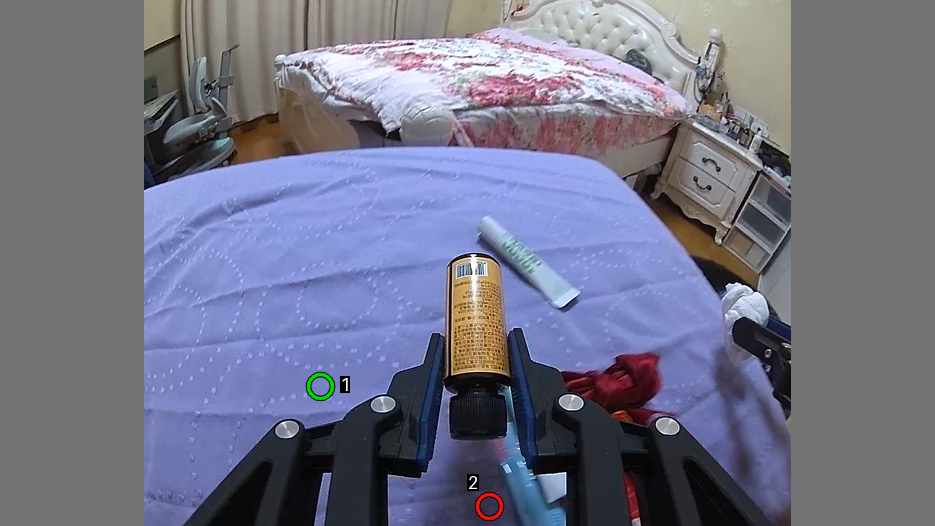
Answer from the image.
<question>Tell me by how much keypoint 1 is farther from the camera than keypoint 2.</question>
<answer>roughly 1.4 inches</answer>
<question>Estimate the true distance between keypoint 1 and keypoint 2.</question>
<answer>roughly 4.3 inches</answer>
